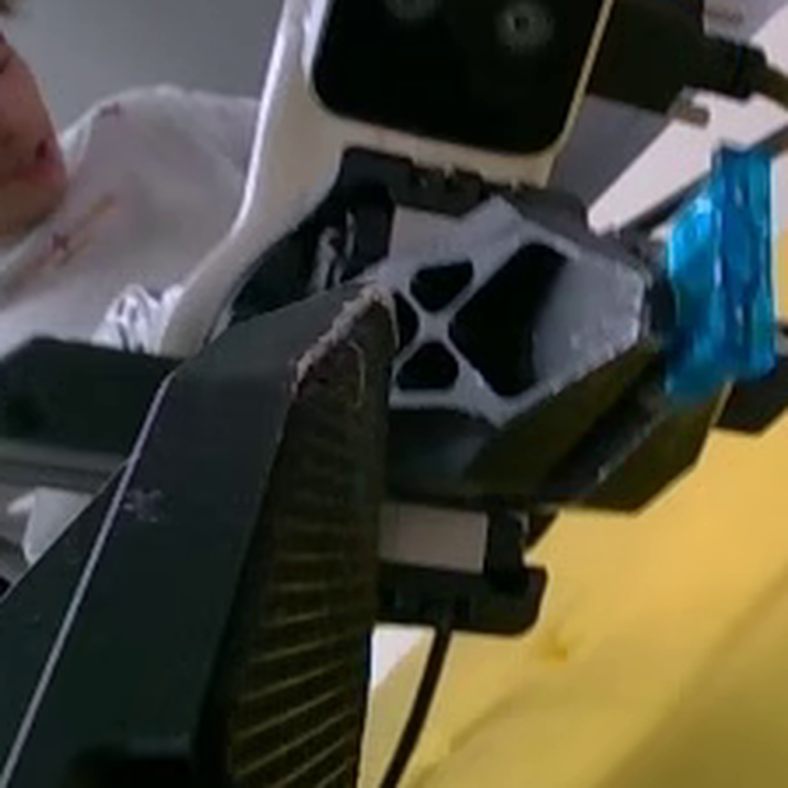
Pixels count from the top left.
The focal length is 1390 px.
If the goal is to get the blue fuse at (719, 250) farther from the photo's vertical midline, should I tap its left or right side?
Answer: Left.
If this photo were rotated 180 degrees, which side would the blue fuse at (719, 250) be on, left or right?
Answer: Left.
